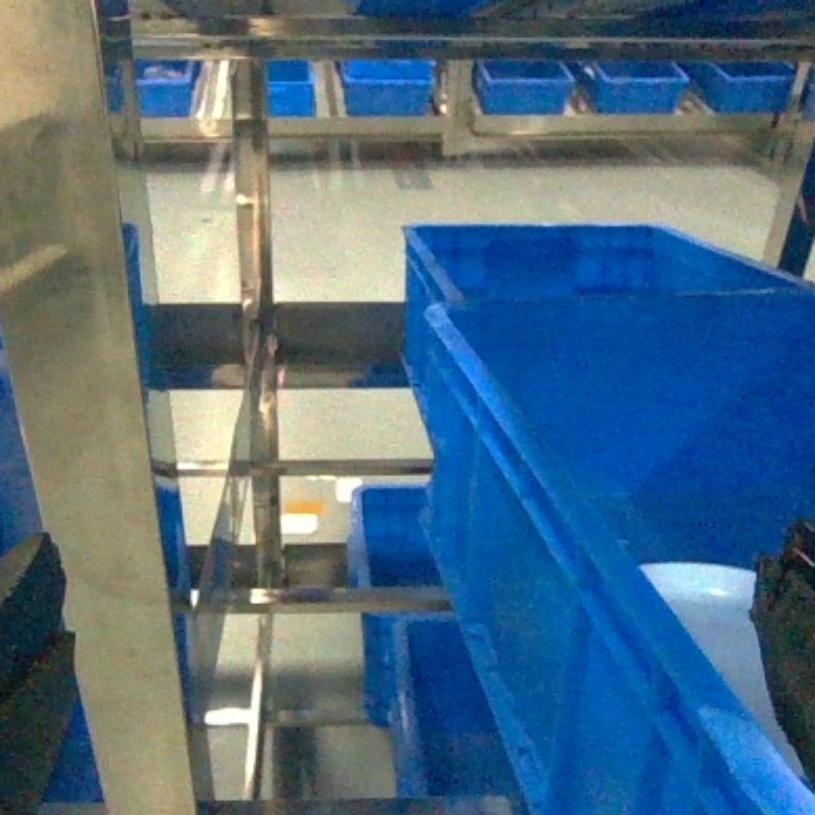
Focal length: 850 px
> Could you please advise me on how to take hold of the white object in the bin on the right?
Reach in from above the open bin and grip the white object gently by its rim, keeping clear of the bin's walls.
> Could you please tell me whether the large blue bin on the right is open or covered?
Open at the top
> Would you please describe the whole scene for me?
The view shows metal shelving holding blue plastic bins, with a large bin on the right that has a white object inside. More blue bins are lined up in the background beyond a pale floor. Dark gripper fingers are visible at the left and right edges.
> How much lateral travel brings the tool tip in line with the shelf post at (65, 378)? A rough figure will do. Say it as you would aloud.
eighty-four millimetres left
